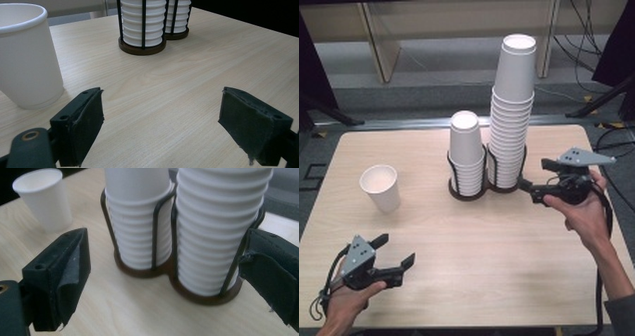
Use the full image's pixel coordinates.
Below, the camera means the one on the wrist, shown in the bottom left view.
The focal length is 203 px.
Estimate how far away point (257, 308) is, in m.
0.257
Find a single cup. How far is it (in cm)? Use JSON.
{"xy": [43, 197], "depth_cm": 35.8}
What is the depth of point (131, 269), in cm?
31.2
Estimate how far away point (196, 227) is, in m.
0.200
